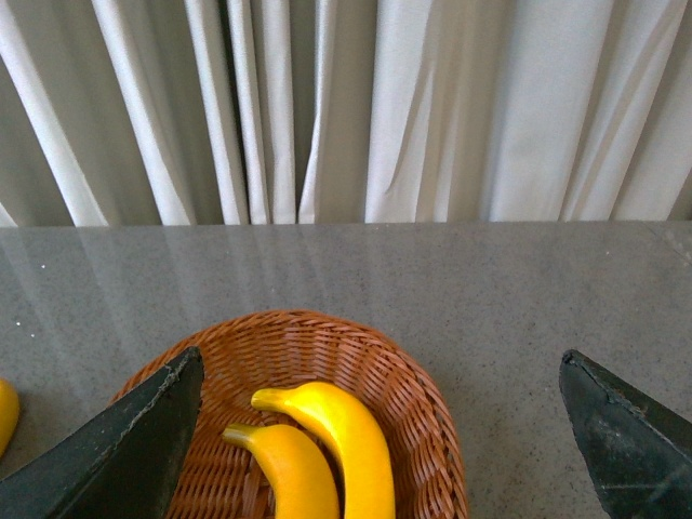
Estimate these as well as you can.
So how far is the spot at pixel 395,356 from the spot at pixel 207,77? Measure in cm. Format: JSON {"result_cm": 42.2}
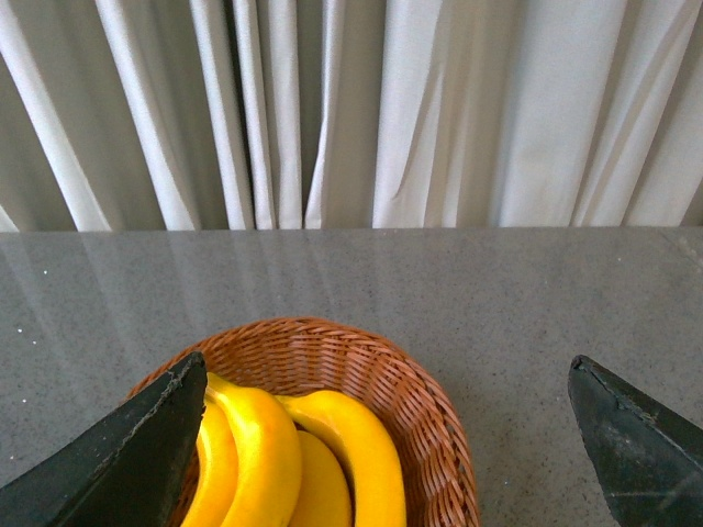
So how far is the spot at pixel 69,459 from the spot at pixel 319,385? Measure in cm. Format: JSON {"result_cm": 31.5}
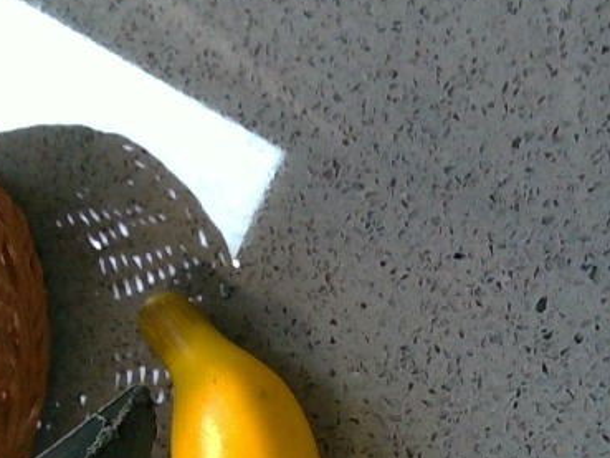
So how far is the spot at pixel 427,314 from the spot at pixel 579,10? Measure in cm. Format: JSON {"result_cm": 9.1}
